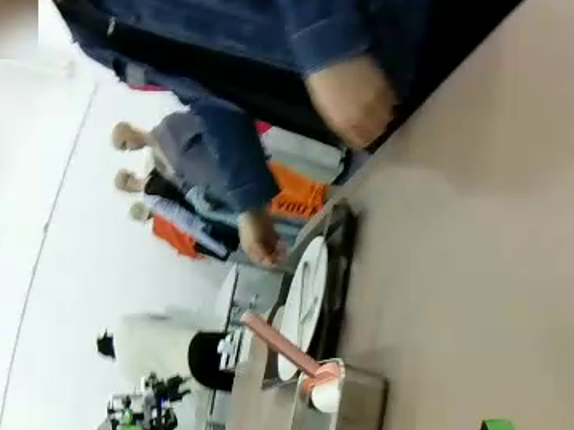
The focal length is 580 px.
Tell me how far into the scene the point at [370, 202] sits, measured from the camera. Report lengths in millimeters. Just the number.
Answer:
850
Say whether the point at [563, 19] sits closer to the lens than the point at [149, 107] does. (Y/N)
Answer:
Y
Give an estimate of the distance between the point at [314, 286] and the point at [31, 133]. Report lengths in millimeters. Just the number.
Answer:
4293
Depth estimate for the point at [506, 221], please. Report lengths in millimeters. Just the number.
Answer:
458
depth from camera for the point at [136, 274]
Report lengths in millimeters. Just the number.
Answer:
4688
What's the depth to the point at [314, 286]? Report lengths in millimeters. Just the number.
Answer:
970
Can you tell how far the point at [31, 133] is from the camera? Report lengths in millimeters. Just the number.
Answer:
4555
